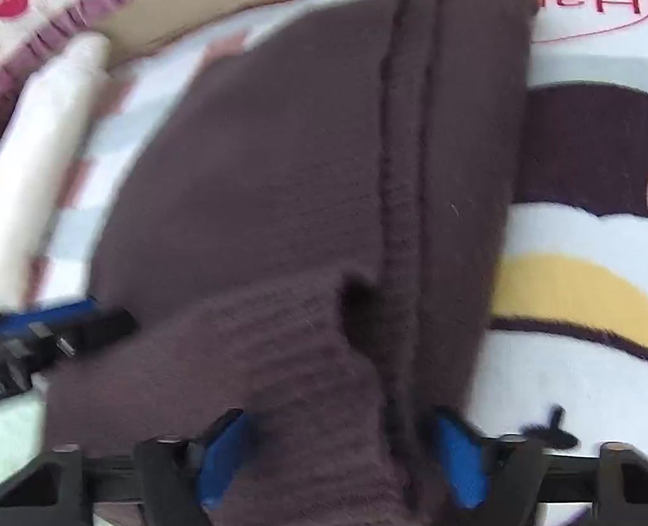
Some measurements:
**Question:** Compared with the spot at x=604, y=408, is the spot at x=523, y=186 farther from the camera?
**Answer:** yes

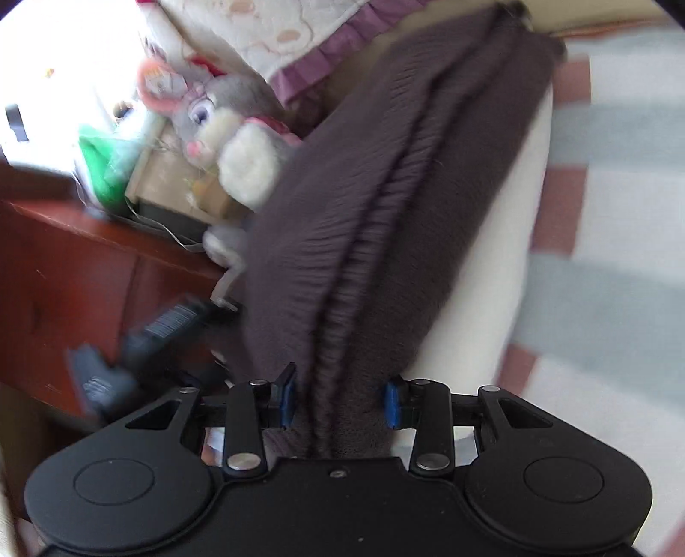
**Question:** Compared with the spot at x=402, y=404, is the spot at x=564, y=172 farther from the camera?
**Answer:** yes

